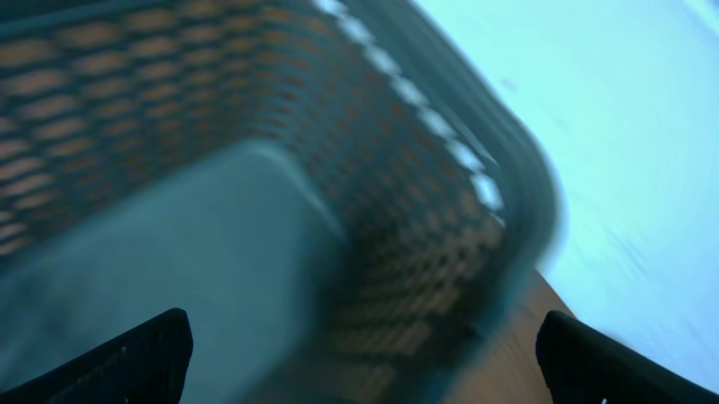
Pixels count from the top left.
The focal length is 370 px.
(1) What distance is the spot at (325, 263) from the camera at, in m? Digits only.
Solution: 0.434
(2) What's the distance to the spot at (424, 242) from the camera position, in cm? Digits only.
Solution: 35.7
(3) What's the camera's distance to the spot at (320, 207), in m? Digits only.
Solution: 0.459
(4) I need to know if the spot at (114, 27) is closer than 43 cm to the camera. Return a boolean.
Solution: true
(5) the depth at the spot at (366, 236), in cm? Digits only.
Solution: 43.9
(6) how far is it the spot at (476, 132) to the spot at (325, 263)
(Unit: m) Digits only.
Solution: 0.237
